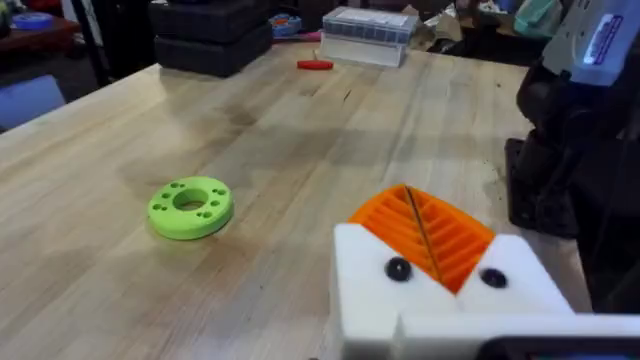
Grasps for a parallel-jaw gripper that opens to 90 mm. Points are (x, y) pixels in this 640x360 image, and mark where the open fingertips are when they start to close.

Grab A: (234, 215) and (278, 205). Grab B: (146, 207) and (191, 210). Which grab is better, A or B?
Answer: B

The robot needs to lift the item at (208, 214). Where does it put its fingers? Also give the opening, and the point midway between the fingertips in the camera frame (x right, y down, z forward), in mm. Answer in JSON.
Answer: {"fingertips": [[145, 218], [224, 230]], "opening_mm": 90, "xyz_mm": [-143, 44, 392]}

